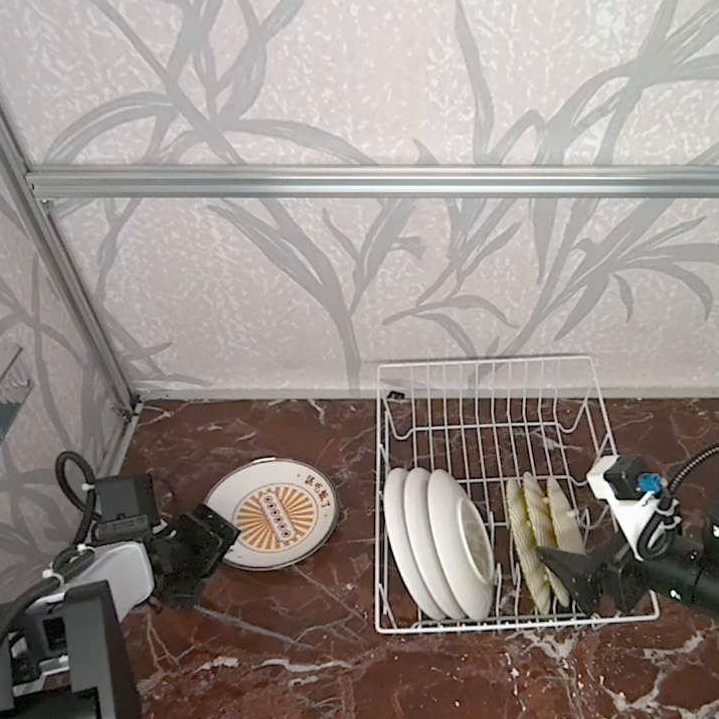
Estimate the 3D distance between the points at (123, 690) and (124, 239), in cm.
75.6
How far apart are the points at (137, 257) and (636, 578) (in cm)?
83.9
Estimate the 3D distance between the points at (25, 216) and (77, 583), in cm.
64.7
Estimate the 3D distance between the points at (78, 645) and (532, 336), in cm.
85.9
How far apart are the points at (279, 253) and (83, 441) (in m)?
0.44
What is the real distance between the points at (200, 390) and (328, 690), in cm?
61.1
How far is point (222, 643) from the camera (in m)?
0.95
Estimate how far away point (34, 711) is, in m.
0.49
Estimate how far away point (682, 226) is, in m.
1.05
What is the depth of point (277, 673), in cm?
92.9
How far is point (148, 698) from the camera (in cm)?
91.1
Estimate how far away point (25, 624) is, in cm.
52.3
